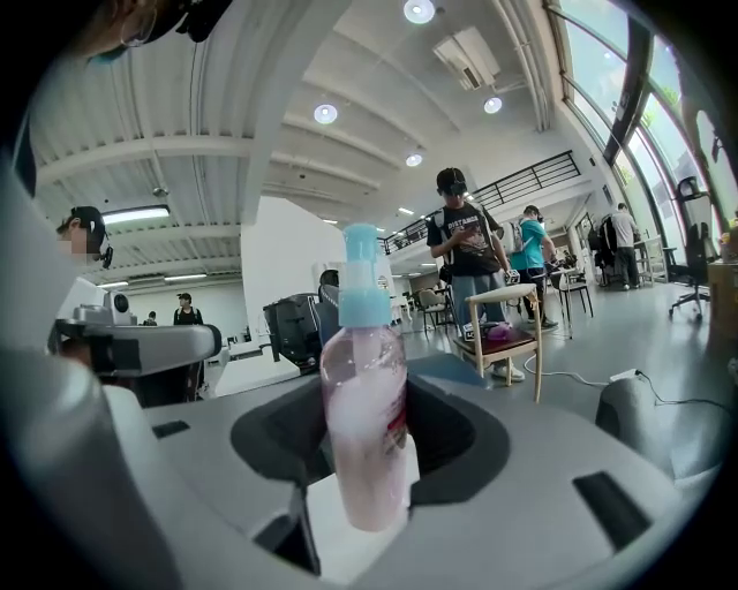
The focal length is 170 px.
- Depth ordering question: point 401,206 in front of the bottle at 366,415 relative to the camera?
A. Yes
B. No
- B.
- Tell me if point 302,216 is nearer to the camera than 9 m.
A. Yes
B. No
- A.
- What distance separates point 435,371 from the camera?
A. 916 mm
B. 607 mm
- B.
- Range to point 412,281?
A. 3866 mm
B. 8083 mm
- B.
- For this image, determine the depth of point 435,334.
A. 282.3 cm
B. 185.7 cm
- A.
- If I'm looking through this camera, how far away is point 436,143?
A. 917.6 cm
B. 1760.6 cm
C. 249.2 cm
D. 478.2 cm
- D.
